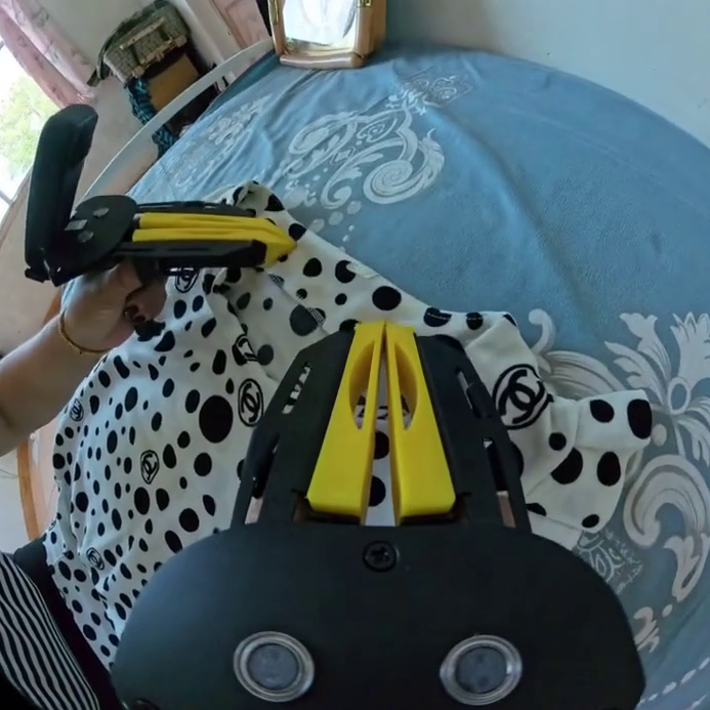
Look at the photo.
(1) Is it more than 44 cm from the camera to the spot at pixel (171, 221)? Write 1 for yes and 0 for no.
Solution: 0
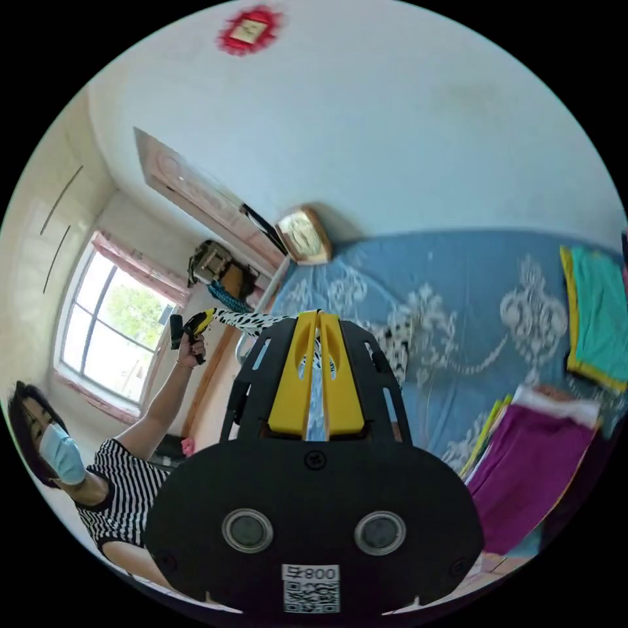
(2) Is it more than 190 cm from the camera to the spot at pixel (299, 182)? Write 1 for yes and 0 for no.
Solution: 0
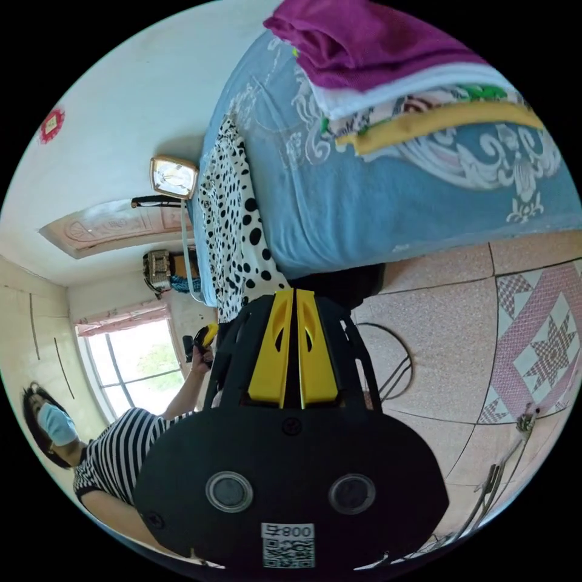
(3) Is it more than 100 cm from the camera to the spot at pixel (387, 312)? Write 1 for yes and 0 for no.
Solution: 0
